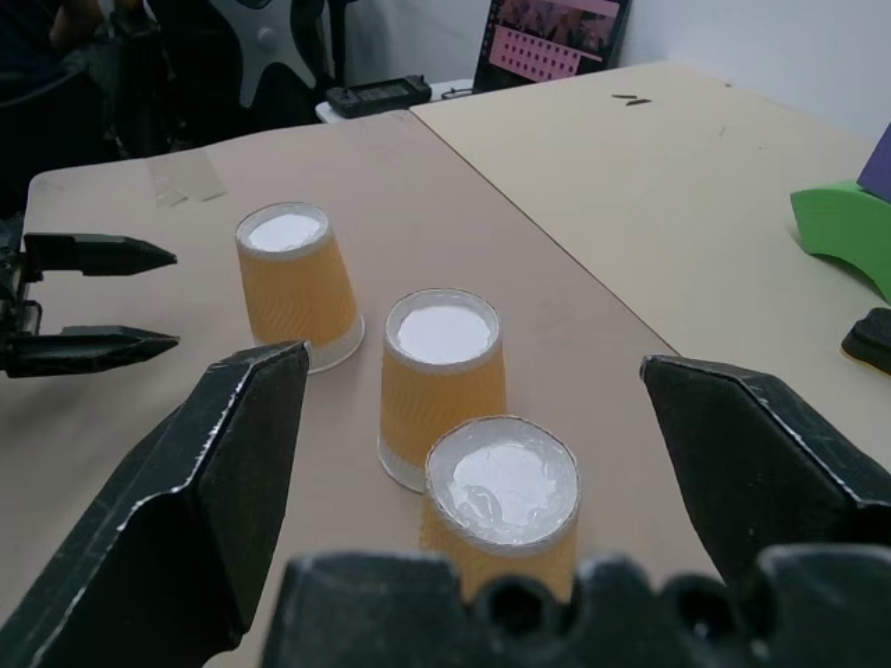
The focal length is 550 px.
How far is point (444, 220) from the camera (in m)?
0.473
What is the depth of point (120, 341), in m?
0.280
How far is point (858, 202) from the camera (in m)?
0.376
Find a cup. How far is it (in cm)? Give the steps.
Position in the image: (298, 288)
Edge pixels: (266, 208), (322, 369)
Span in pixels = √((322 − 266)² + (369 − 208)²) = 170 px
True span ≈ 10.0 cm
Distance from the camera = focal length × true span ÷ span in pixels = 550 × 10.0 ÷ 170 = 32.4 cm
